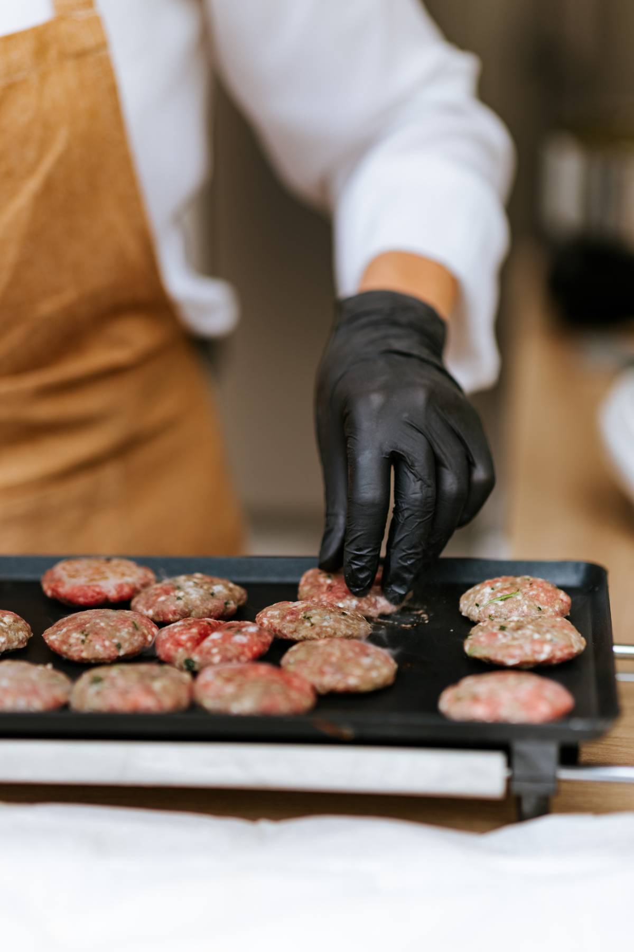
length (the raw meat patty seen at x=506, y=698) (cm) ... 7.0
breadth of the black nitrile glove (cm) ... 10.4
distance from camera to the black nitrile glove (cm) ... 94.4
